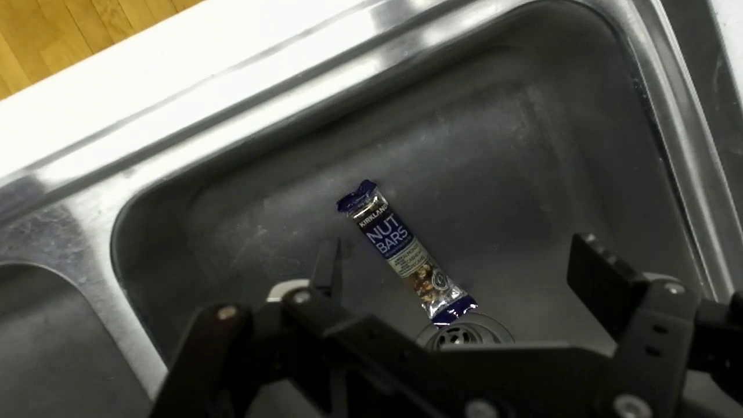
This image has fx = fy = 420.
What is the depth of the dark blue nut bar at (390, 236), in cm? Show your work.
Physical size ≈ 16.2 cm
Edges: (352, 192), (458, 316)
Size in pixels = √((458 - 352)² + (316 - 192)²) = 163 px
Depth = focal length · physical size / size in pixels = 420 · 16.2 / 163 = 41.7 cm
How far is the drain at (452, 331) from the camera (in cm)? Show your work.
Physical size ≈ 8.5 cm
Edges: (419, 335), (502, 326)
Size in pixels = √((502 - 419)² + (335 - 326)²) = 83 px
Depth = focal length · physical size / size in pixels = 420 · 8.5 / 83 = 43.0 cm
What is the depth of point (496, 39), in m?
0.293
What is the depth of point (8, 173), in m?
0.258
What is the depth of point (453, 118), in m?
0.386
